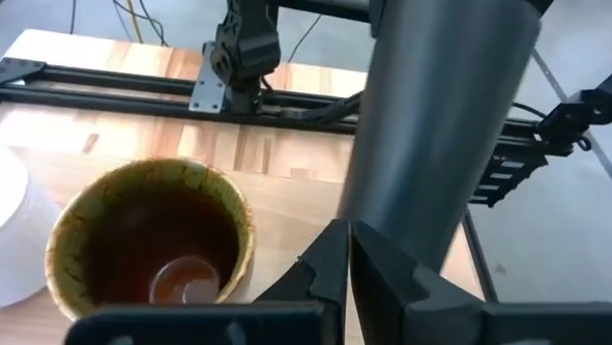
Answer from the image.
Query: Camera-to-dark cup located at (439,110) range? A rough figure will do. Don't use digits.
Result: Fourteen centimetres
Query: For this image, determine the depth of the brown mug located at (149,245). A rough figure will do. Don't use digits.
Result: Twenty-four centimetres
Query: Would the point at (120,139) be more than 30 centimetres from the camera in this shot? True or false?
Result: True
